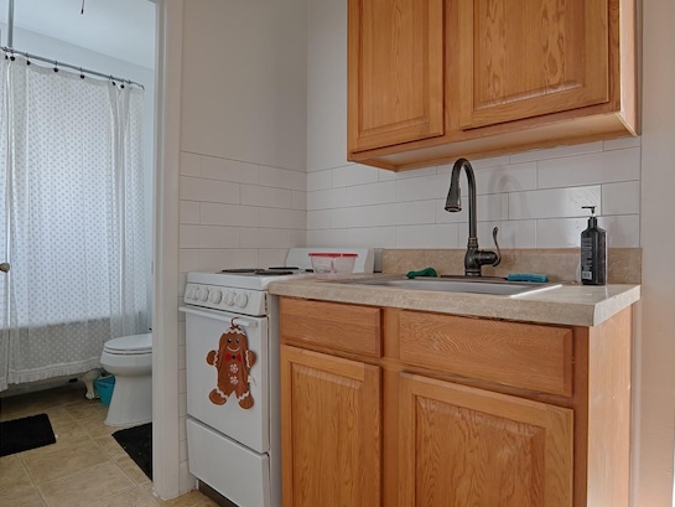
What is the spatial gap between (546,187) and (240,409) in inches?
51.9

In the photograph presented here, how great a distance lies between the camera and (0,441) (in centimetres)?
236

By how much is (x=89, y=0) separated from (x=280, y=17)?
1.26 metres

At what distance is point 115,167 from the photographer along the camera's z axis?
10.7ft

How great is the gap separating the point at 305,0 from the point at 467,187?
144 centimetres

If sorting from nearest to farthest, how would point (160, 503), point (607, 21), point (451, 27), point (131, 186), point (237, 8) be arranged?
point (607, 21) → point (451, 27) → point (160, 503) → point (237, 8) → point (131, 186)

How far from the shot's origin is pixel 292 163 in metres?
2.33

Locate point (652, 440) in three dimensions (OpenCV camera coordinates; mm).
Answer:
(953, 566, 1286)

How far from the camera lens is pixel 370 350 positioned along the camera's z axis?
1200mm

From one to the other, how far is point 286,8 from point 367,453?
2.13m

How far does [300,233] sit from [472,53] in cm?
125

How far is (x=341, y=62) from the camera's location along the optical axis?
2.25 m

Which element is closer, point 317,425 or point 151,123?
point 317,425

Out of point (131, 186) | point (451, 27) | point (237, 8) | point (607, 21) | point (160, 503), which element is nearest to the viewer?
point (607, 21)

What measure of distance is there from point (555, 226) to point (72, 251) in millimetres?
2991

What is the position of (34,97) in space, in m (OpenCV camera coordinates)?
(-1.94, -1.00, 2.97)

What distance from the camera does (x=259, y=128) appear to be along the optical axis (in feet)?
7.15

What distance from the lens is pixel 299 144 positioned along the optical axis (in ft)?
7.74

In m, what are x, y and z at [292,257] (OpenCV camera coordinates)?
(-0.22, 0.02, 2.25)

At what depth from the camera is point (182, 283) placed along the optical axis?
188cm

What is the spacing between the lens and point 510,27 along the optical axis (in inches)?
52.0

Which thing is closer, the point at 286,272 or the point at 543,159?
the point at 543,159

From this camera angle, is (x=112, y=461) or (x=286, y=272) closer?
(x=286, y=272)
